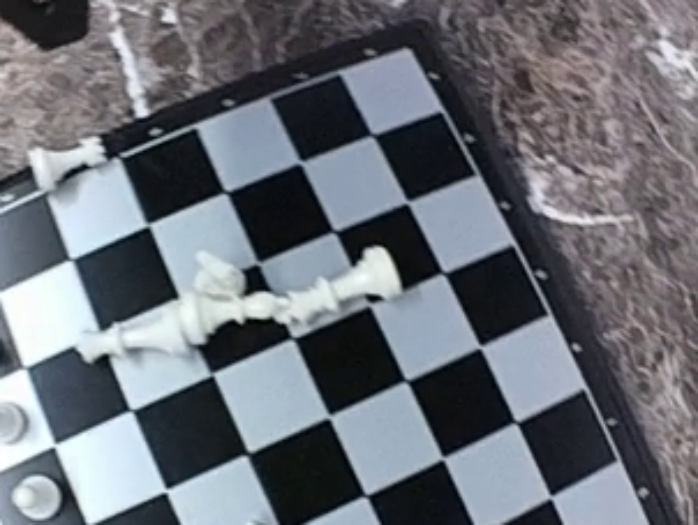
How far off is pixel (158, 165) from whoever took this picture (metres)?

0.305

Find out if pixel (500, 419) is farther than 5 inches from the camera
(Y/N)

Y.

